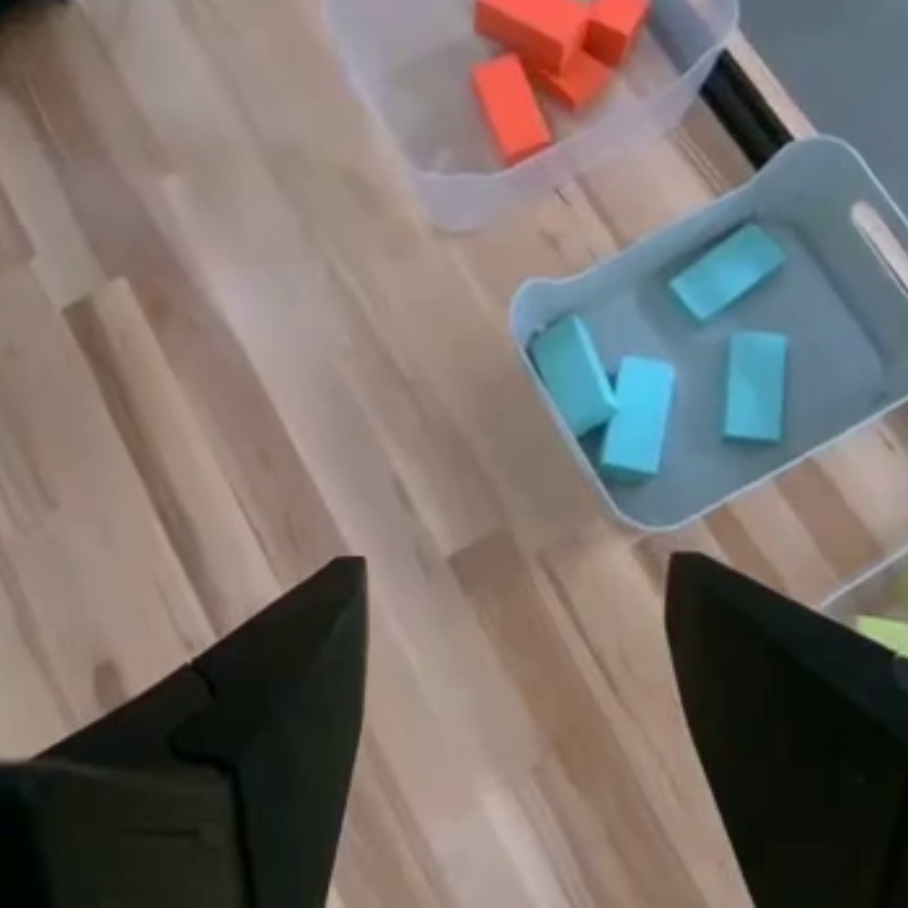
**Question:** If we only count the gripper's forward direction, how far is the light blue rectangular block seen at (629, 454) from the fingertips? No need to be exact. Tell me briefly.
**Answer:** Approx. 31 cm.

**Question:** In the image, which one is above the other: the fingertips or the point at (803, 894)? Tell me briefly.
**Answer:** The fingertips appear above the point at (803, 894) in the image.

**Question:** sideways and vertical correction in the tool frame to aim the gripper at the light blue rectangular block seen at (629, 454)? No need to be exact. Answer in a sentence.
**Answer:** Aligning the claw with the light blue rectangular block seen at (629, 454) in the gripper's own frame takes 8 cm to the right and 10 cm down.

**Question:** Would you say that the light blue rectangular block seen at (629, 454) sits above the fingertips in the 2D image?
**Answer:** Yes.

